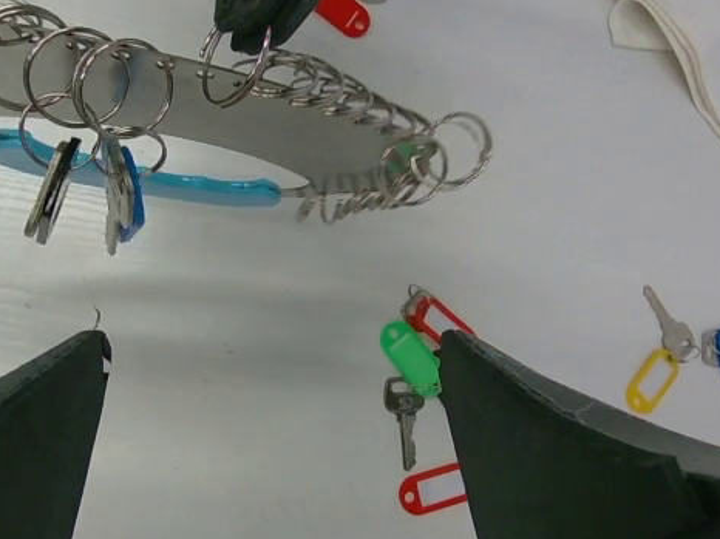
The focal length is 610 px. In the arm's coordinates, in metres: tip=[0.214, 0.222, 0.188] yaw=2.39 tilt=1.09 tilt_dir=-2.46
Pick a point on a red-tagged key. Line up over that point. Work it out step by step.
Red-tagged key: at (438, 488)
Where the gripper would land: (185, 363)
Offset right in the image ≈ 0.145 m
Offset up in the image ≈ -0.070 m
Image right, in the arm's axes = (cos(yaw), sin(yaw)) = (cos(2.39), sin(2.39)) = (-0.731, 0.683)
Image up, in the arm's axes = (-sin(yaw), cos(yaw)) = (-0.683, -0.731)
Move = offset right · image right + offset up · image up = 0.145 · (-0.731, 0.683) + (-0.070) · (-0.683, -0.731) = (-0.058, 0.150) m
Goal = tip + move = (0.214, 0.222) + (-0.058, 0.150) = (0.156, 0.372) m
Distance to move = √((-0.058)² + 0.150²) = 0.161 m
Lined up before the move (within 0.02 m)? 0.161 ≥ 0.02, so no
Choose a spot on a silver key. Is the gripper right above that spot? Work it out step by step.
Silver key: at (677, 337)
Where the gripper would land: (185, 363)
Offset right in the image ≈ 0.328 m
Offset up in the image ≈ 0.020 m
Image right, in the arm's axes = (cos(yaw), sin(yaw)) = (cos(2.39), sin(2.39)) = (-0.731, 0.683)
Image up, in the arm's axes = (-sin(yaw), cos(yaw)) = (-0.683, -0.731)
Move = offset right · image right + offset up · image up = 0.328 · (-0.731, 0.683) + 0.020 · (-0.683, -0.731) = (-0.253, 0.209) m
Goal = tip + move = (0.214, 0.222) + (-0.253, 0.209) = (-0.039, 0.431) m
Distance to move = √((-0.253)² + 0.209²) = 0.328 m
Lined up (within 0.02 m)? 0.328 ≥ 0.02, so no
